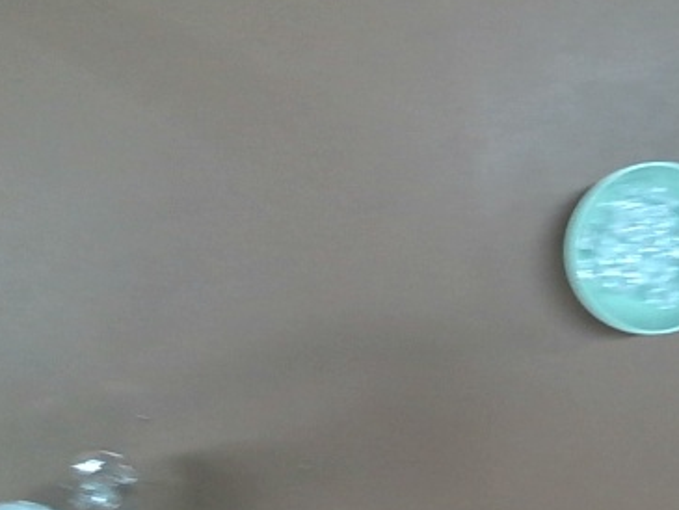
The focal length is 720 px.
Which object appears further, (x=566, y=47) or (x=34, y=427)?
(x=34, y=427)

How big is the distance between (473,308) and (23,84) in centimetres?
42.9

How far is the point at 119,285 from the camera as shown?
0.665 metres

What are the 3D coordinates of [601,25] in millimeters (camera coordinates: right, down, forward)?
(215, -188, 582)

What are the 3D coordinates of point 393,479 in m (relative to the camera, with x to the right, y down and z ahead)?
(0.048, 0.202, 0.633)

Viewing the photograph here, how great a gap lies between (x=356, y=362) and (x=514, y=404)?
144mm

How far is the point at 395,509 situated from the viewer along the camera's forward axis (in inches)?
24.97

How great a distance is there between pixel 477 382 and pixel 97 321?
341 millimetres

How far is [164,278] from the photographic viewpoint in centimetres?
65.8

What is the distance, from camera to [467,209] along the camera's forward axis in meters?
0.609

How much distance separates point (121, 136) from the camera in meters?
0.657

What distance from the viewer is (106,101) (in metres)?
0.657

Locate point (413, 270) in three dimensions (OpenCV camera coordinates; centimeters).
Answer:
(6.5, 1.4, 61.9)

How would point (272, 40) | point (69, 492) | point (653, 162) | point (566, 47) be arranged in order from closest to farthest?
point (653, 162) → point (566, 47) → point (272, 40) → point (69, 492)

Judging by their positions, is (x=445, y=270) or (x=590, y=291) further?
(x=445, y=270)

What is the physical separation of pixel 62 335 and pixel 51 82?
0.717ft

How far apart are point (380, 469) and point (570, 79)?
375mm

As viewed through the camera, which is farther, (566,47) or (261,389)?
(261,389)

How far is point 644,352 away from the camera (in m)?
0.589

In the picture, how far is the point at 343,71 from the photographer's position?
2.037 ft

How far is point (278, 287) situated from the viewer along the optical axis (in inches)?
25.23

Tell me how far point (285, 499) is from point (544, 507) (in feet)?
0.770

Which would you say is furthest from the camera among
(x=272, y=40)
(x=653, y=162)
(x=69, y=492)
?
(x=69, y=492)
